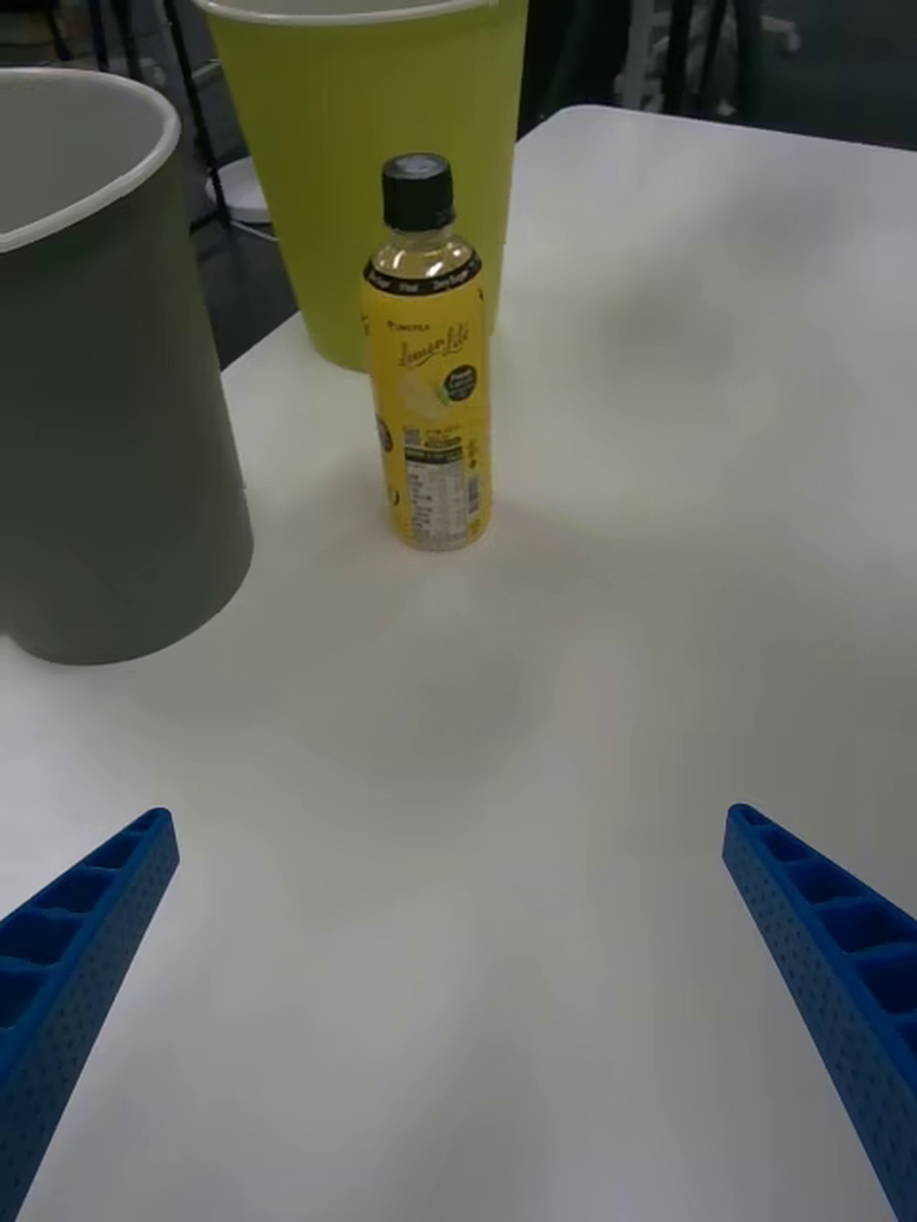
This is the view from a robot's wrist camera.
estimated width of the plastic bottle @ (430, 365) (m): 0.06
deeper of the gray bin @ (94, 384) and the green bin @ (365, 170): green bin
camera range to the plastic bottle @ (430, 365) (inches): 14
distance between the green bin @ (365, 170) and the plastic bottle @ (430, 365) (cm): 18
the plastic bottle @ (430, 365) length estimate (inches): 8
